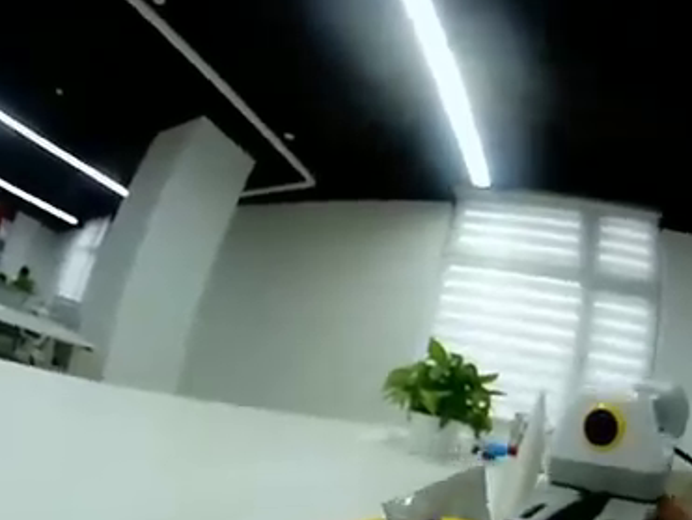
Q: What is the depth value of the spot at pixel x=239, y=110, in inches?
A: 105.2 in.
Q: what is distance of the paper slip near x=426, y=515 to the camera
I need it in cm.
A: 10.3 cm.
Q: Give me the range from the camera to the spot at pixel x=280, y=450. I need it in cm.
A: 67.3 cm.
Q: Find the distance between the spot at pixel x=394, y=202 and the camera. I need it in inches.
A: 127.1 in.
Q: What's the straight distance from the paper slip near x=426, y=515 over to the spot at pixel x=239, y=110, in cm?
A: 294.2 cm.
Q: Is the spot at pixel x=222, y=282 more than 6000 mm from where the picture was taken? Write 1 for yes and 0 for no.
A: 0
